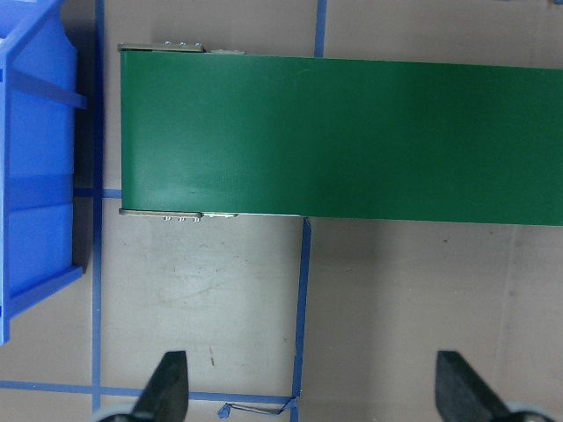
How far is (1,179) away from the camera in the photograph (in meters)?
0.32

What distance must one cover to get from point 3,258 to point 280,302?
27.7 cm

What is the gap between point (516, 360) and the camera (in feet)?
1.60

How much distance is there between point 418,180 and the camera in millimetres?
395

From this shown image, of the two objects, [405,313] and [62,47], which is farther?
[405,313]

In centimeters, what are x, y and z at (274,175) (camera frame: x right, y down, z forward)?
(-0.9, -3.6, 39.3)

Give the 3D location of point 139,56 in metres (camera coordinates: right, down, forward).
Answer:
(-0.134, -0.145, 0.377)

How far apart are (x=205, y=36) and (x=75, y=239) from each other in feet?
0.89

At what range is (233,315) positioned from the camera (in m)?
0.48

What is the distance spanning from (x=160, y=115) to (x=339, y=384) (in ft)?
1.20

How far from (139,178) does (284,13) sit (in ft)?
0.77

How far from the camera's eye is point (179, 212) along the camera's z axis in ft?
1.29

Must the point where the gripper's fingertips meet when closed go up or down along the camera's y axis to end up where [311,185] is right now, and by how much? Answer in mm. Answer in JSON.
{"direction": "up", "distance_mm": 83}

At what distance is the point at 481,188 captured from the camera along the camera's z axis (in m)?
0.40

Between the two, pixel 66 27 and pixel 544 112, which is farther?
pixel 66 27

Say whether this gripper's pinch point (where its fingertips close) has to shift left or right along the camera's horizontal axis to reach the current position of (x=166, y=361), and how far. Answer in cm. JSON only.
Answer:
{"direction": "left", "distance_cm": 5.1}

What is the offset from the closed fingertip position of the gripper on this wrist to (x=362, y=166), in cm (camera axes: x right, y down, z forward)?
(6.4, -10.2, 23.3)

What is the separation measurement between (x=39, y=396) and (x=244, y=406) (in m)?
0.25

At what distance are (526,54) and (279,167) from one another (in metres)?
0.31

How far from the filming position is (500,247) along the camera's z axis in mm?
473

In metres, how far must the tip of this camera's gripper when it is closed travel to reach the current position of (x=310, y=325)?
0.33

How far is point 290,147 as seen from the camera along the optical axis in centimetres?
39.0

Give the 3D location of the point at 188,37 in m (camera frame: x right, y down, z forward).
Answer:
(-0.103, -0.191, 0.443)

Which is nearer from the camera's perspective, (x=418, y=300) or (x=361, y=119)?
(x=361, y=119)

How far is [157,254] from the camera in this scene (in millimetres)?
470

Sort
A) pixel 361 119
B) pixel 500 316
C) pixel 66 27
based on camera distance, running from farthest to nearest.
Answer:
1. pixel 500 316
2. pixel 66 27
3. pixel 361 119

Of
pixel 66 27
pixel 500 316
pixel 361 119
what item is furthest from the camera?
pixel 500 316
